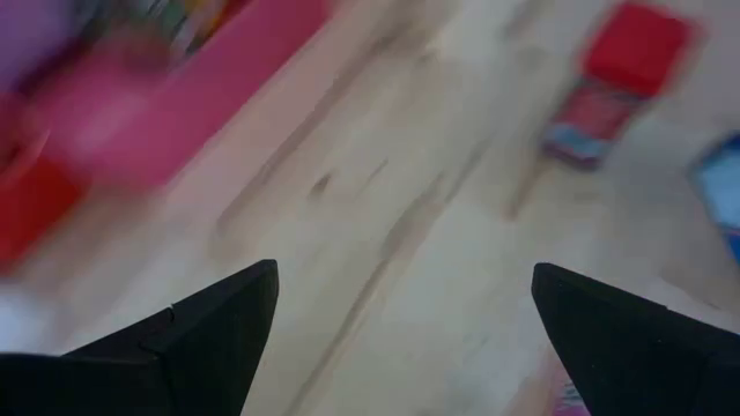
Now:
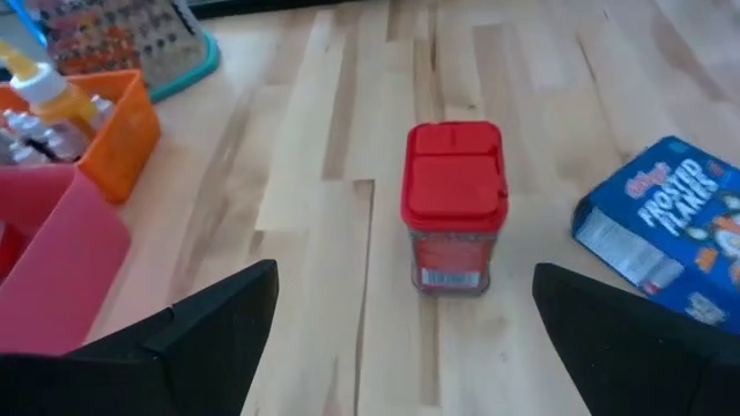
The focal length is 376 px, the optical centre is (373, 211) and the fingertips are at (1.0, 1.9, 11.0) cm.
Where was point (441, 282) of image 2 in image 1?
[565, 141]
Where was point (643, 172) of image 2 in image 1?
out of view
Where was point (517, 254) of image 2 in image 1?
[628, 166]
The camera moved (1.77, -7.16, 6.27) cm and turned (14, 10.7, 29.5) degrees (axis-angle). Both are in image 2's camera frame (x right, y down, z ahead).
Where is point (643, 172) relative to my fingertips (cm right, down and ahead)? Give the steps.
Same point in image 1: out of view, so can't triangulate
Depth by eye ≈ 20.9 cm
Right of the camera ≈ 15.2 cm
Down from the camera ≈ -2.2 cm
Offset = (right, down, depth) - fingertips = (15.2, -2.2, 20.9) - (1.0, 1.9, 11.0) = (14.2, -4.1, 9.9) cm
Between the fingers? no
